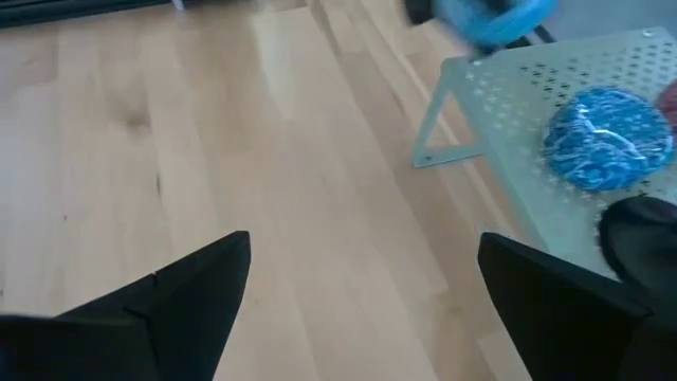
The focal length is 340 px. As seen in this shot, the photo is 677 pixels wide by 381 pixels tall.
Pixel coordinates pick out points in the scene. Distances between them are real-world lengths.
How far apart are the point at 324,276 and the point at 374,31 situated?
0.350 metres

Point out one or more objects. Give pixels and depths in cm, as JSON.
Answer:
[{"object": "blue patterned ball", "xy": [607, 138], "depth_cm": 19.7}]

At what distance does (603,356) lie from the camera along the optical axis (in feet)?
0.209

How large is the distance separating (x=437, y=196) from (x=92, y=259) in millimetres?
343

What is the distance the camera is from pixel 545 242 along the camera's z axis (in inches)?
8.22

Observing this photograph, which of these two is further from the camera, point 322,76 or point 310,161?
point 322,76

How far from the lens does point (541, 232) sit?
0.211 meters

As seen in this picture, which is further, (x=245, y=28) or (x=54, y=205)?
(x=245, y=28)

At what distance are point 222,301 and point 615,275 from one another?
0.743 feet

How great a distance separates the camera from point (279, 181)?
36.4cm

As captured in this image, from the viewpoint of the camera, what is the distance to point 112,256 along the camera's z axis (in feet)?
1.038

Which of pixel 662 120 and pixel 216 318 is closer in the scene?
pixel 216 318

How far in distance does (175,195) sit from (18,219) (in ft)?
0.473

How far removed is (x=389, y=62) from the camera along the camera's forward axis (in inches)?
17.93

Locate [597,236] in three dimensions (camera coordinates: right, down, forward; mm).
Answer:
(162, 30, 211)

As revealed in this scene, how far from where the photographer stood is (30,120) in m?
0.377

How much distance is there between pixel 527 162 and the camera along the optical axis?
233 mm

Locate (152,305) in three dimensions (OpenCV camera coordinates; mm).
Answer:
(-33, 21, 61)
